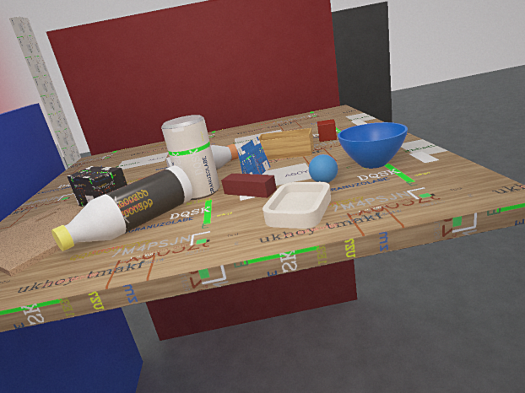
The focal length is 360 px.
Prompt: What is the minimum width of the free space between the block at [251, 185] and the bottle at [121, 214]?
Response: 5 centimetres

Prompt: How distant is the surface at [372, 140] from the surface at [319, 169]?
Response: 14 centimetres

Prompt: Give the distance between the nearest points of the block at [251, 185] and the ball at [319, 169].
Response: 5 centimetres

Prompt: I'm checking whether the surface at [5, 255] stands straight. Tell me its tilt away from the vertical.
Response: 90 degrees

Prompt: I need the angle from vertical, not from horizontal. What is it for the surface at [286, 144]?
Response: 0 degrees

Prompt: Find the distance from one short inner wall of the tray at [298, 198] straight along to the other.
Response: 8 centimetres

